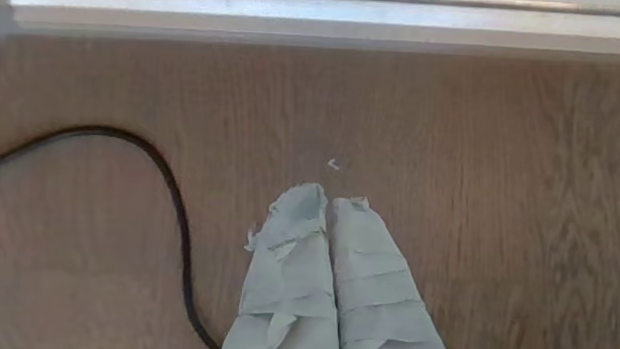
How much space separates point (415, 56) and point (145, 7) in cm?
25.2

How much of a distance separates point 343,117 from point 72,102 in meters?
0.251

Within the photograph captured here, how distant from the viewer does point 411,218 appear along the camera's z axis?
639 mm

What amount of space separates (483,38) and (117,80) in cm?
32.5

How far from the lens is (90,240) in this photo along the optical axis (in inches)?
23.57

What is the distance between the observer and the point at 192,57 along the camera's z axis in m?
0.605

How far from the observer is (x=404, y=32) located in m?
0.577

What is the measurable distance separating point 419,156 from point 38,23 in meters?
0.363

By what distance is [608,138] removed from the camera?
661 millimetres

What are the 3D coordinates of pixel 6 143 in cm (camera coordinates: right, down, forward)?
(-27.9, -2.8, 58.6)

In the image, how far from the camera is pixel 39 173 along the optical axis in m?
0.590

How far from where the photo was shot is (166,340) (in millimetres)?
612

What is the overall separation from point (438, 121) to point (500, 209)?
10.6 cm

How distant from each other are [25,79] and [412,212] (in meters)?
0.381

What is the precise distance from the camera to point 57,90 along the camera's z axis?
0.591 m

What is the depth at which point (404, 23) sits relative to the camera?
56.9 centimetres

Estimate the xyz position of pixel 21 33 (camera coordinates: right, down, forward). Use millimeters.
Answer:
(-260, -126, 584)

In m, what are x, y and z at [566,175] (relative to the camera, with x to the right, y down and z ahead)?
(0.246, 0.002, 0.657)
